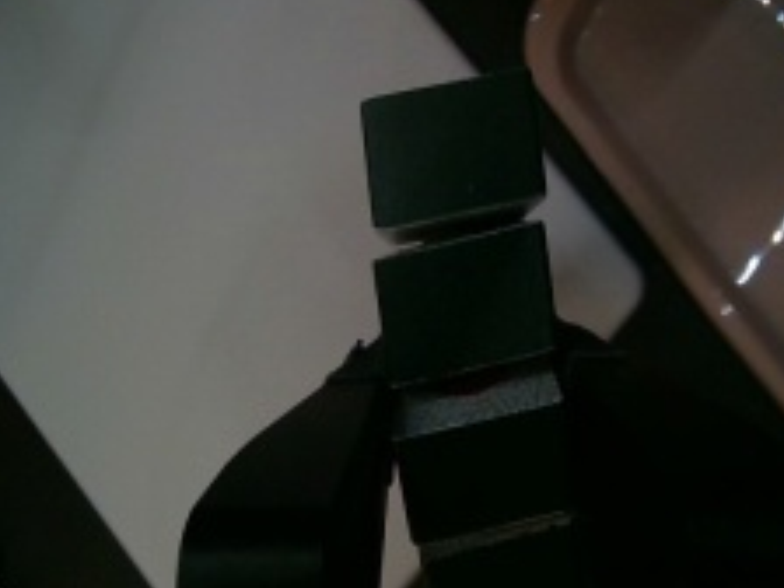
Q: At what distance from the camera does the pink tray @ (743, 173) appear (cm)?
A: about 20.4 centimetres
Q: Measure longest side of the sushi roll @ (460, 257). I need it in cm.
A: about 3.1 centimetres
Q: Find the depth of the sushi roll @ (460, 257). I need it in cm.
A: about 10.0 centimetres
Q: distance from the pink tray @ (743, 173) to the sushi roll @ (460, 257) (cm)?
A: about 15.3 centimetres
